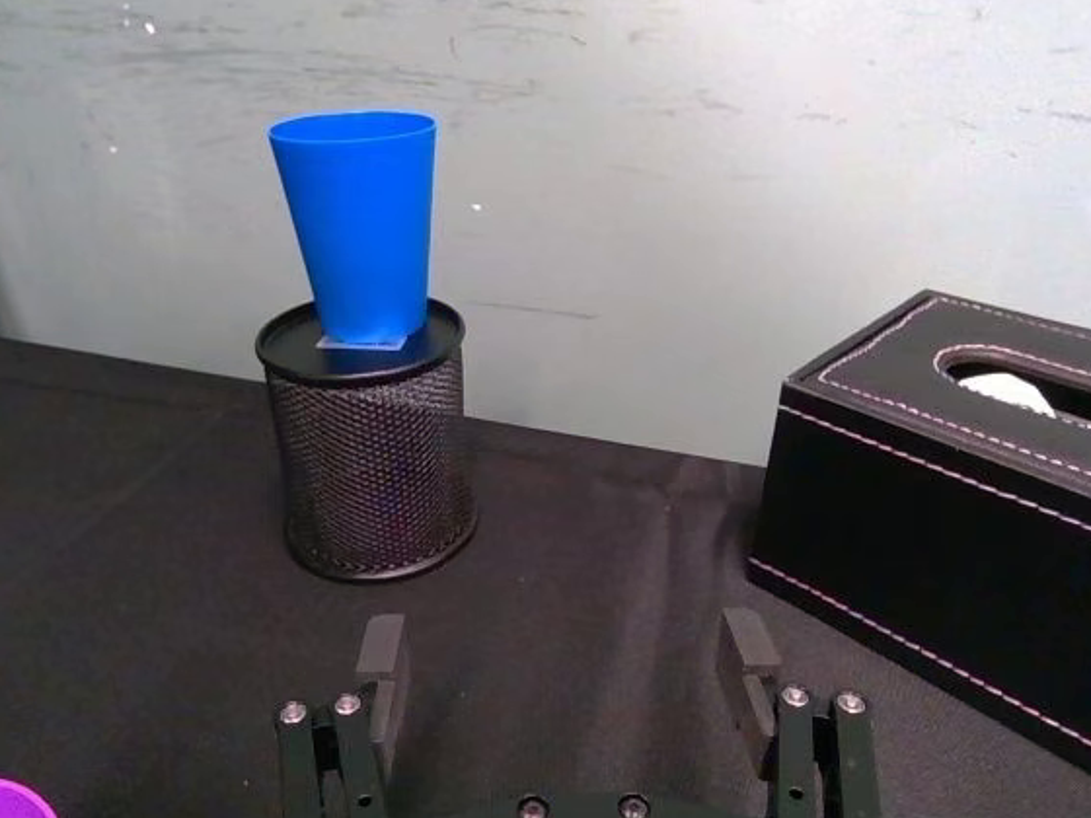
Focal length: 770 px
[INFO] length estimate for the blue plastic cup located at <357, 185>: 95 mm
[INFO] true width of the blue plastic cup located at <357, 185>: 49 mm
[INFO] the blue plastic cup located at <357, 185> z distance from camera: 271 mm
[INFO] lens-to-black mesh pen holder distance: 292 mm
